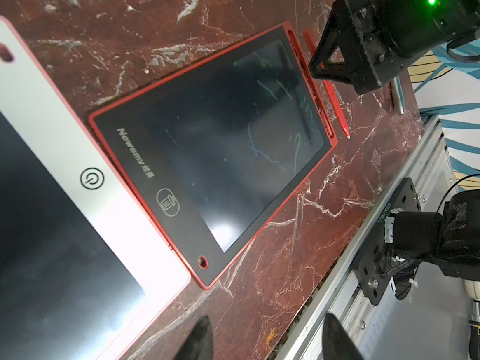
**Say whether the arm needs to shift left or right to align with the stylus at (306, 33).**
right

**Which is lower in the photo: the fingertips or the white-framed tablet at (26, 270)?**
the fingertips

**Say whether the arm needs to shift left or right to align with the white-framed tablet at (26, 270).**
left

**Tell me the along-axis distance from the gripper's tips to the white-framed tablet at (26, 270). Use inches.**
around 1.9 inches

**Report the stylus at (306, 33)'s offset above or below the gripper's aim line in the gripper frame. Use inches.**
2.9 inches up

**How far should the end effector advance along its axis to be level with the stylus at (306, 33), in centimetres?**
around 29.5 centimetres

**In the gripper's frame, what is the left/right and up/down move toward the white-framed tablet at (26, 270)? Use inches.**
5.1 inches to the left, 1.0 inches down

